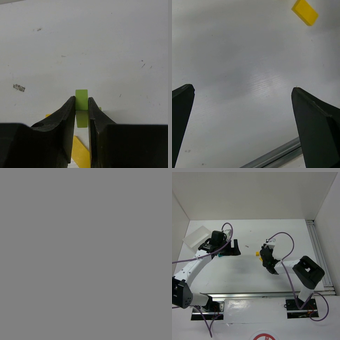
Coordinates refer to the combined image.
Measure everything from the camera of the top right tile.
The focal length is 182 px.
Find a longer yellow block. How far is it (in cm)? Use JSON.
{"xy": [304, 11], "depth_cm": 32.9}
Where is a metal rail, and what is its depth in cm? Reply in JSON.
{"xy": [288, 149], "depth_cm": 39.2}
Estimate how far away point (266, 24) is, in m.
0.318
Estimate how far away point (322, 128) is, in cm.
8.7
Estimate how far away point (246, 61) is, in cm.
31.7
